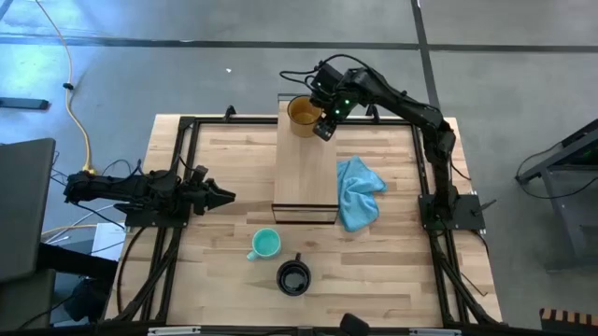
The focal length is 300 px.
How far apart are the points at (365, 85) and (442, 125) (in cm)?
22.7
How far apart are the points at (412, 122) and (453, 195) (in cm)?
34.4
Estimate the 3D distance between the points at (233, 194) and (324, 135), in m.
0.330
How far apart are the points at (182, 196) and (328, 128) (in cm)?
45.2
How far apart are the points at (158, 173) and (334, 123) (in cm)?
49.4
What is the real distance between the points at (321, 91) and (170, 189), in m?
0.490
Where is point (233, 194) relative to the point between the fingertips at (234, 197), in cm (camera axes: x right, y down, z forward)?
-0.6, -0.7, 1.6
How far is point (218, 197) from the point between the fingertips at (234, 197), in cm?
5.4
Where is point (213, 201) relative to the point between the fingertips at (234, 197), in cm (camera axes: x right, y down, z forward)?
-5.0, 0.7, -3.9
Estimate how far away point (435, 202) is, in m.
0.914
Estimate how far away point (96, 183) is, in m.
0.836
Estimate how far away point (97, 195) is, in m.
0.898
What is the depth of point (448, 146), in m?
0.724
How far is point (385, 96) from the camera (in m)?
0.689
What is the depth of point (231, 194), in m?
0.904
